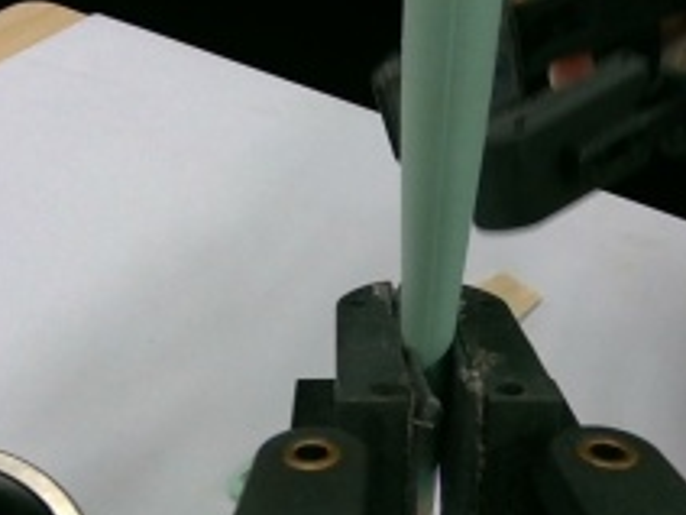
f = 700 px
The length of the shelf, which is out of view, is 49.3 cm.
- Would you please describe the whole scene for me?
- A black gripper at the bottom of the view holds an upright, pale green rod between its jaws. Behind it is a pale flat surface with a small piece of something wood-coloured on it, and another black mechanical part is at the upper right. The background beyond the surface is dark.
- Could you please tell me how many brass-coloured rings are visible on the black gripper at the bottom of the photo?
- Two rings.
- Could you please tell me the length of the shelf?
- The shelf is 49.3 cm long.
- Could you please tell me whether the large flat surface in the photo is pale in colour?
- Yes, the large flat surface is a pale whitish grey.
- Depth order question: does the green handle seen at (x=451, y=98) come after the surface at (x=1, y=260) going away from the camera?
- No
